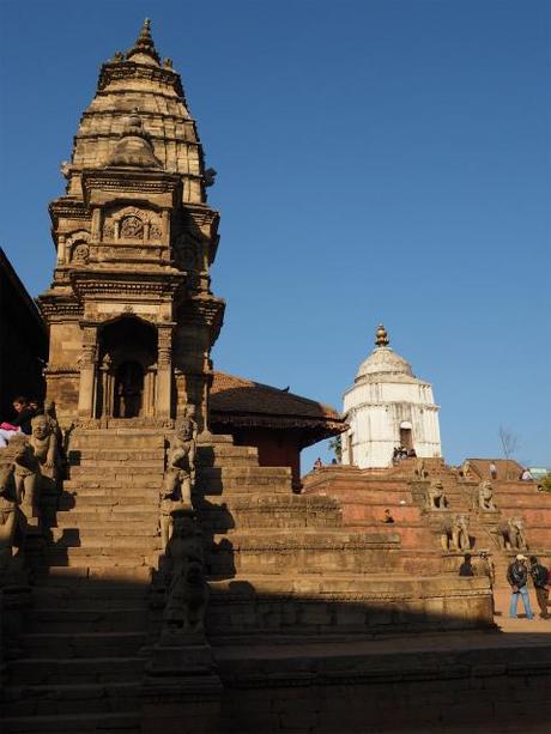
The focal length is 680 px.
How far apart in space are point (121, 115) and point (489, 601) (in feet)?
74.1

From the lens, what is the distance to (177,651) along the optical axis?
7.80 m

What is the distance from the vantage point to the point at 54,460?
1374 cm

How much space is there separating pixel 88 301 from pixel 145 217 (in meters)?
3.56

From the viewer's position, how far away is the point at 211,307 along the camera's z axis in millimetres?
23484

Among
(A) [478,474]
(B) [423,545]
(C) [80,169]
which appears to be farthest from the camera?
(A) [478,474]

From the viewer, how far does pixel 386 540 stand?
1295cm

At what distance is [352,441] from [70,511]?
131ft

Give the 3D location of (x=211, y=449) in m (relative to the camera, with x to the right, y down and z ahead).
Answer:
(-1.52, 1.96, 16.12)

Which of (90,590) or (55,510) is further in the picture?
(55,510)

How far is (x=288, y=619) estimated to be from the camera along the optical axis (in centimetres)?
1062

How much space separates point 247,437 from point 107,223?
11163 millimetres

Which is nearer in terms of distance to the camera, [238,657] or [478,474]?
[238,657]

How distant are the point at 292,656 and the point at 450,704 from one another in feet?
6.96

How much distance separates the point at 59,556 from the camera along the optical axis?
38.0 feet

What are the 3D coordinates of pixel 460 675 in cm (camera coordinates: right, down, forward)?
(237, 396, 870)

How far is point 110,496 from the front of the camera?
13633 millimetres

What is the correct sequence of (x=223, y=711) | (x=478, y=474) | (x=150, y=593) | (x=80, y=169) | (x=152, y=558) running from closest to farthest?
1. (x=223, y=711)
2. (x=150, y=593)
3. (x=152, y=558)
4. (x=80, y=169)
5. (x=478, y=474)

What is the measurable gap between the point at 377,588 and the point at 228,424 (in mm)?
17171

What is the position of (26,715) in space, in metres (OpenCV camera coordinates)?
(-2.92, 4.09, 7.97)

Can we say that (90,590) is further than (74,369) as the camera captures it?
No

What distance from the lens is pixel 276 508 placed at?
13852 millimetres

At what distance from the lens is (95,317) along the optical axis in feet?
65.7
